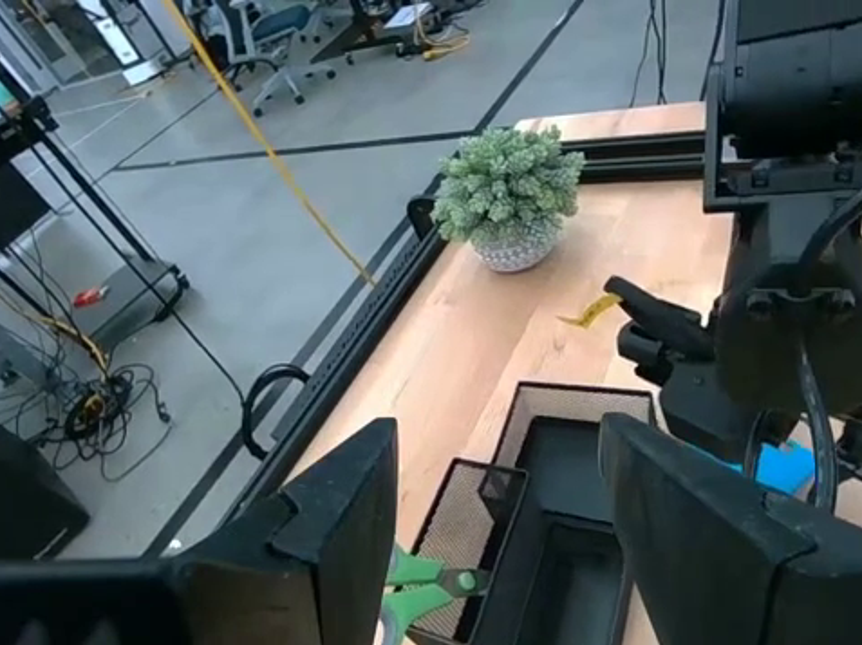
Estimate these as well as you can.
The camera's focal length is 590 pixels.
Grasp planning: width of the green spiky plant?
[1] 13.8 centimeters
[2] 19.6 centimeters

1

